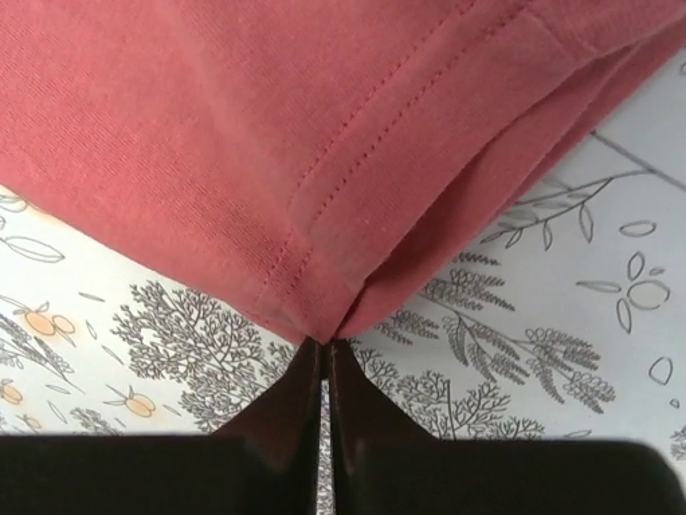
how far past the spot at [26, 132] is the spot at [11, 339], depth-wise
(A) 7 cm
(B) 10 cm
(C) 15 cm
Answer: (A) 7 cm
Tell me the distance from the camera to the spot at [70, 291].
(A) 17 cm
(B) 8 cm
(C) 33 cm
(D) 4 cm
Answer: (A) 17 cm
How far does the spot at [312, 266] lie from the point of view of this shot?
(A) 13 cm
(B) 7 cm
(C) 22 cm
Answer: (A) 13 cm
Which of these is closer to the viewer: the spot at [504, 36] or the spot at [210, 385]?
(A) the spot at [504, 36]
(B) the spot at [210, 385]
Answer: (A) the spot at [504, 36]
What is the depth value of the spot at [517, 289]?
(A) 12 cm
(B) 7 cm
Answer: (A) 12 cm
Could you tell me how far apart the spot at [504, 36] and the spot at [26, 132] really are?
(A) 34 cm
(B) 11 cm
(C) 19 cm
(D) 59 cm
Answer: (B) 11 cm
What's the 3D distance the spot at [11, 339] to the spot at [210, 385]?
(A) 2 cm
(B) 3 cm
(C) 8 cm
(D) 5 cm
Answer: (C) 8 cm
